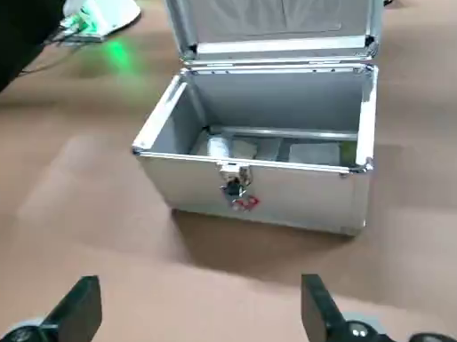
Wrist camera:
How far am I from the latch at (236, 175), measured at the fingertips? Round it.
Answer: Approximately 19 centimetres
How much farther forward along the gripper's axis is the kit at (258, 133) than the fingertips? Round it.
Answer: Approximately 37 centimetres
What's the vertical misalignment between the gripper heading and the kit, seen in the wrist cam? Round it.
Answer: Up: 5 centimetres
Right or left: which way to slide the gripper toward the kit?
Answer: Right
